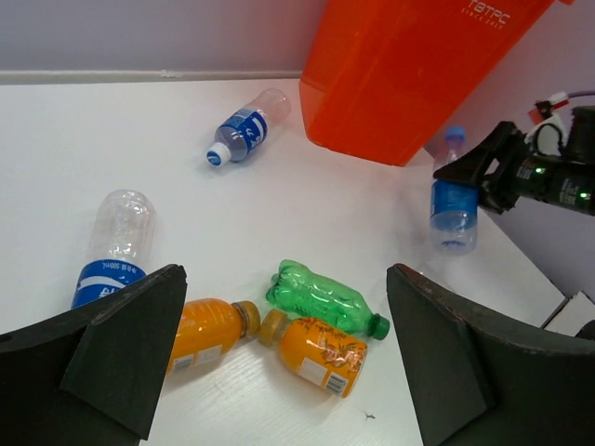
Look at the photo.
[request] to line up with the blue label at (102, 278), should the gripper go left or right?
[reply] left
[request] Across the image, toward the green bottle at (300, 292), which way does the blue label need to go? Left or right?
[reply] right
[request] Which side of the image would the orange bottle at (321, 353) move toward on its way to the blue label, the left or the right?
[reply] left
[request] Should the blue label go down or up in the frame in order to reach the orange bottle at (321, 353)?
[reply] down
